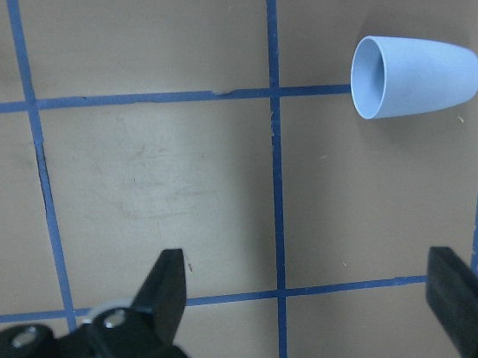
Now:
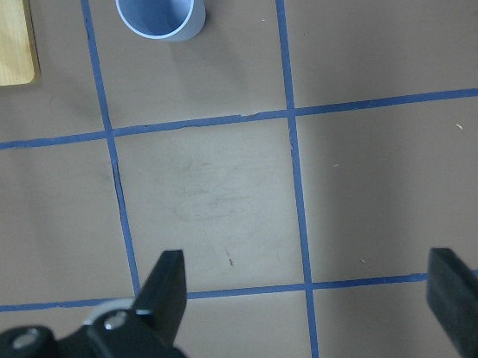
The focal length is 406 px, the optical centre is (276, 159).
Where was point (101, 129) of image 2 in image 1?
[21, 98]
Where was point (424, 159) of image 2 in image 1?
[420, 154]
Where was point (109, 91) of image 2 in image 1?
[33, 48]
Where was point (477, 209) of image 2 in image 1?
[468, 209]
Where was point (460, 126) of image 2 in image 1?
[461, 119]
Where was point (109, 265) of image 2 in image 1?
[31, 274]
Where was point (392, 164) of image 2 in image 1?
[385, 158]
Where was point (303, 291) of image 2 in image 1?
[275, 299]
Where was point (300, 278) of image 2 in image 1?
[272, 284]
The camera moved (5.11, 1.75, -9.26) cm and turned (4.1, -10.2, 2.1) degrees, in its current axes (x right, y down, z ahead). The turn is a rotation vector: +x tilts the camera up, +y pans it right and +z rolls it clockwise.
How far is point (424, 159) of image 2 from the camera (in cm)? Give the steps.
Match in image 1: (420, 154)
Lens distortion: small
Without the rotation = (420, 154) rotated by (-4.1, 10.2, -2.1) degrees = (508, 177)
Shift in x = 508 - 424 = 84 px
Pixels from centre = 508 - 276 = 232 px
Depth = (focal length * move right - pixels from centre * move ahead) / shift = (406 * 5.11 - 232 * (-9.26)) / 84 = (2074.66 - (-2148.32)) / 84 = 4222.98 / 84 = 50.3 cm
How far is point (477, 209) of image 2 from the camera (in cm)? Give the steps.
Match in image 1: (468, 209)
Lens distortion: small
Without the rotation = (468, 209) rotated by (-4.1, 10.2, -2.1) degrees = (571, 237)
Shift in x = 571 - 477 = 94 px
Pixels from centre = 571 - 276 = 295 px
Depth = (focal length * move right - pixels from centre * move ahead) / shift = (406 * 5.11 - 295 * (-9.26)) / 94 = (2074.66 - (-2731.7)) / 94 = 4806.36 / 94 = 51.1 cm
